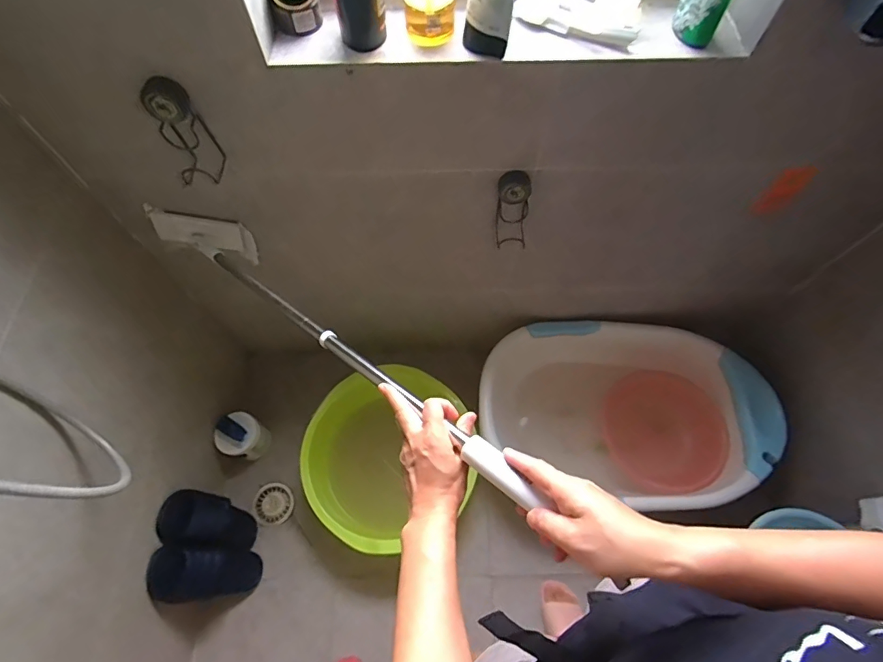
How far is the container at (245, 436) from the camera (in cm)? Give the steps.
Edge pixels: (213, 436), (271, 436)
Real size ≈ 16.0 cm
Apparent size = 271 − 213 = 58 px
Focal length ≈ 460 px
Distance from the camera = focal length × real size ÷ apparent size = 460 × 16.0 ÷ 58 = 126.9 cm
